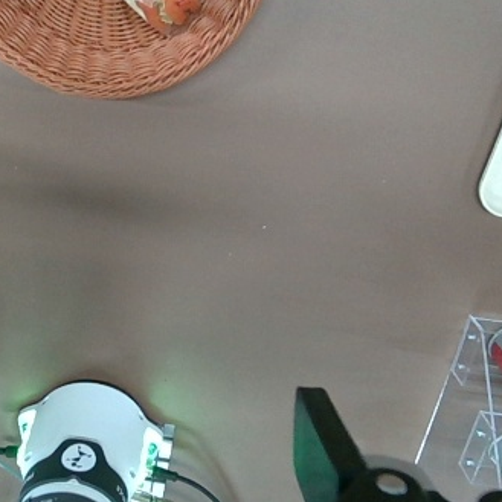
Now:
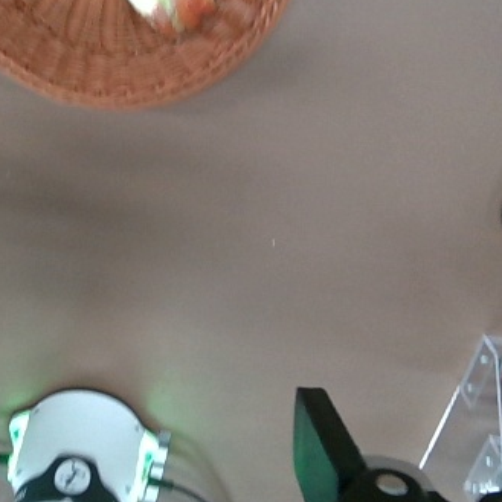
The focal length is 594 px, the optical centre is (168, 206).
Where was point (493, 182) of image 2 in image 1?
[466, 161]
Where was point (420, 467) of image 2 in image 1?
[419, 460]
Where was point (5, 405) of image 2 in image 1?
[13, 399]
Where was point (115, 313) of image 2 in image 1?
[117, 302]
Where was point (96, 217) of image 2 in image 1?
[98, 207]
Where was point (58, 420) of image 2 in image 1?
[65, 409]
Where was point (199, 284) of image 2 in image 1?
[196, 270]
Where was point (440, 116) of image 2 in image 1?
[411, 100]
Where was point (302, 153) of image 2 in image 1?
[287, 139]
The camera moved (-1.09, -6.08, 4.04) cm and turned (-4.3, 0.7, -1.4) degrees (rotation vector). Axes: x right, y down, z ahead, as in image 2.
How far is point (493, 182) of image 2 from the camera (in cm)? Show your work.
Same point in image 1: (466, 161)
Lens distortion: small
Without the rotation = (466, 161) rotated by (4.3, -0.7, 1.4) degrees = (461, 123)
Disparity in y = 123 − 182 = -59 px
Pixels from centre = 123 − 206 = -83 px
Depth = (focal length × move down − pixels from centre × move ahead) / disparity = (594 × (-6.08) − (-83) × 4.04) / (-59) = (-3611.52 − (-335.32)) / (-59) = -3276.2 / (-59) = 55.5 cm
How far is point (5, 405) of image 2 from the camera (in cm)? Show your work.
Same point in image 1: (13, 399)
Lens distortion: small
Without the rotation = (13, 399) rotated by (4.3, -0.7, 1.4) degrees = (4, 348)
Disparity in y = 348 − 405 = -57 px
Pixels from centre = 348 − 206 = 142 px
Depth = (focal length × move down − pixels from centre × move ahead) / disparity = (594 × (-6.08) − 142 × 4.04) / (-57) = (-3611.52 − 573.68) / (-57) = -4185.2 / (-57) = 73.4 cm
